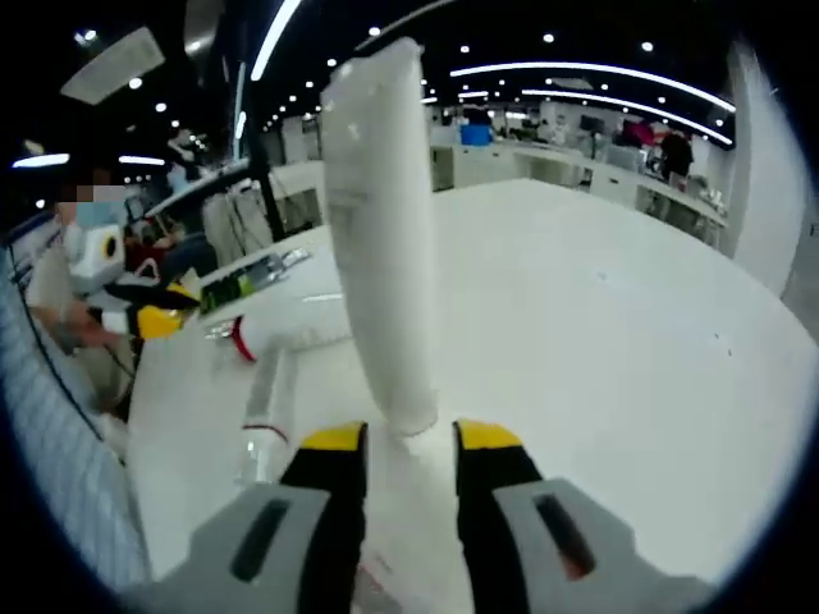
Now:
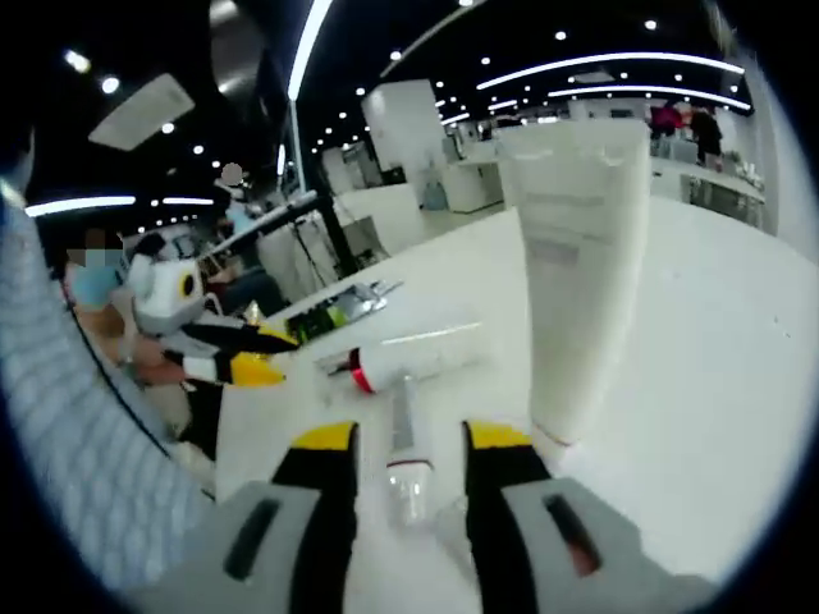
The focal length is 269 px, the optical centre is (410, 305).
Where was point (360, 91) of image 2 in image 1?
[331, 62]
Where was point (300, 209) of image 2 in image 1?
[231, 176]
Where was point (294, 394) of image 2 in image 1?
[194, 358]
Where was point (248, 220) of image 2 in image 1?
[186, 185]
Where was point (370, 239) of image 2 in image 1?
[311, 212]
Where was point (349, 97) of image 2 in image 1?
[320, 67]
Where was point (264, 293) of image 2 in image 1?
[201, 260]
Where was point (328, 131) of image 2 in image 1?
[292, 98]
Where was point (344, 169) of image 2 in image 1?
[302, 139]
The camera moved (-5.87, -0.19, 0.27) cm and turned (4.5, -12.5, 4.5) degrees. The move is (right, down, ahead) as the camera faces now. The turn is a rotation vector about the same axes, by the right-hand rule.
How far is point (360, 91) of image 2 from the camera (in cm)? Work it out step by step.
Match in image 1: (331, 62)
Lens distortion: too large to triangulate
Estimated depth ≈ 348.3 cm
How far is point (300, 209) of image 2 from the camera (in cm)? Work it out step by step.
Match in image 1: (231, 176)
Lens distortion: too large to triangulate
Estimated depth ≈ 54.7 cm
